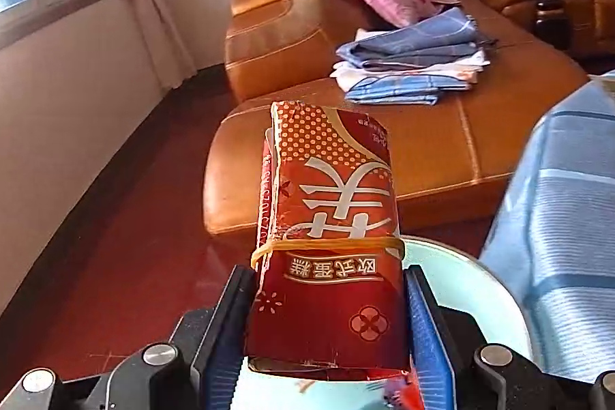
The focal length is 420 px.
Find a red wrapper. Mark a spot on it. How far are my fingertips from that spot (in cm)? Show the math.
Where the fingertips would meet: pixel (326, 281), depth ≈ 13.1 cm
Red wrapper: pixel (327, 316), depth ≈ 10.5 cm
Ahead = object depth − fingertip depth = 10.5 − 13.1 = -2.6 cm
Right of the fingertips ≈ 0.0 cm
Down from the fingertips ≈ 0.3 cm
Distance = √(ahead² + right² + down²) = √((-2.6)² + 0.0² + 0.3²) = 2.6 cm
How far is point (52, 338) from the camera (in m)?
1.11
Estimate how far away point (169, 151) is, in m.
2.10
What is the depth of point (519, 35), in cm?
118.2
